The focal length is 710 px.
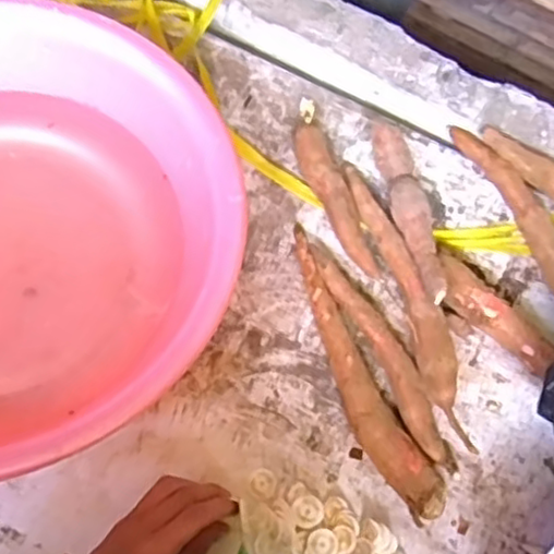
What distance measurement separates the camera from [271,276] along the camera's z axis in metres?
0.66

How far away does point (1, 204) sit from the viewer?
24.99 inches

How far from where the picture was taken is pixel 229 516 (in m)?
0.51

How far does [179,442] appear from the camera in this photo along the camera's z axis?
0.57 m

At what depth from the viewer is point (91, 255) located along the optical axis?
634 millimetres

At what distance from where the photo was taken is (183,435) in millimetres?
578

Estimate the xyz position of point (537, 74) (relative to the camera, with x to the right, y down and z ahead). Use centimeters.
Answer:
(55.2, -42.7, 157.0)

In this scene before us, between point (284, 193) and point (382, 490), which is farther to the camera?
point (284, 193)

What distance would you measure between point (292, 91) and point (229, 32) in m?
0.12

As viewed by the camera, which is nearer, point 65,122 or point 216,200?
point 216,200

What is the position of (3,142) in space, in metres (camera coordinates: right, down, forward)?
(-0.249, -0.122, 0.652)

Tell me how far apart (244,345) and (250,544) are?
6.70 inches

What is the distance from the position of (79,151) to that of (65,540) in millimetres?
344

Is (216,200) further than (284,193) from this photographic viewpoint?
No

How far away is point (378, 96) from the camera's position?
30.31 inches

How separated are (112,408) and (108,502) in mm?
116

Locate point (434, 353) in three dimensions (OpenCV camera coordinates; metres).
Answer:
(0.133, 0.065, 0.602)

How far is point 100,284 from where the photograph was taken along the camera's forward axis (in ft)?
2.05

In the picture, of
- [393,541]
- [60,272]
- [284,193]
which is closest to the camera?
[393,541]

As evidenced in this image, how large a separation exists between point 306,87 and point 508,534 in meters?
0.47

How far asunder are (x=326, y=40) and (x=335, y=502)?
47.9 cm

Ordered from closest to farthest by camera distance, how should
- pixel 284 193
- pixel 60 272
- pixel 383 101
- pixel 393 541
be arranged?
pixel 393 541 → pixel 60 272 → pixel 284 193 → pixel 383 101

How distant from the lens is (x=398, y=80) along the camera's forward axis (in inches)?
29.90
